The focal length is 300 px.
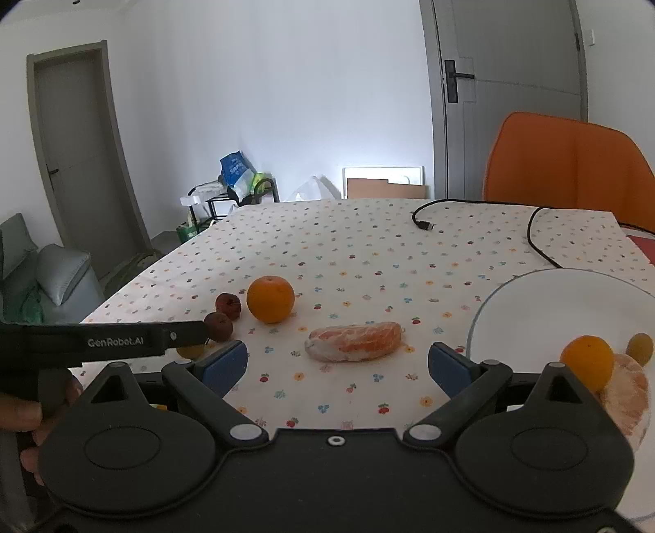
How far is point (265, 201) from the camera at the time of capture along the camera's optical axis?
1.903 m

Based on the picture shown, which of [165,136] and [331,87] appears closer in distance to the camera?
[331,87]

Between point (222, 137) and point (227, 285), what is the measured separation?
188.4cm

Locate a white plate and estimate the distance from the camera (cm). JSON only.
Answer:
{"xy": [545, 304], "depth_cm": 19.5}

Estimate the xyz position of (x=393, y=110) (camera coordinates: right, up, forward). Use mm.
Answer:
(292, 855, 1439)

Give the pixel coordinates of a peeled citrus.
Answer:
(629, 394)

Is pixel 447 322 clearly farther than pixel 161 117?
No

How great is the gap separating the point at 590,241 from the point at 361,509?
0.434 meters

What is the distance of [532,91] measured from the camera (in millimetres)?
1103

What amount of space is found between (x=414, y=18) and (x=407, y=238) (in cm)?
148.5

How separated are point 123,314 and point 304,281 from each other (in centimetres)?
22.2

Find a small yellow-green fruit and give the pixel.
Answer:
(641, 347)

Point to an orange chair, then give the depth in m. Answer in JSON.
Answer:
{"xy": [569, 164], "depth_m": 0.504}

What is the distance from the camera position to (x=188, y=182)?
211.1 cm

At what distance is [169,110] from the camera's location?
5.950ft

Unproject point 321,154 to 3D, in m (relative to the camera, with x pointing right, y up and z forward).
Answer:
(-0.093, 0.688, 1.697)

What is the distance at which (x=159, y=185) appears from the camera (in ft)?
7.235

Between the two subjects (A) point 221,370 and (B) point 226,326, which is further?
(B) point 226,326

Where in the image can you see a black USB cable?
(426, 224)

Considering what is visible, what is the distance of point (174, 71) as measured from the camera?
1.629 m

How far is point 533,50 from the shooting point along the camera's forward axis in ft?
3.219

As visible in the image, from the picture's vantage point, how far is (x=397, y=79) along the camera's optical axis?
134.0 centimetres
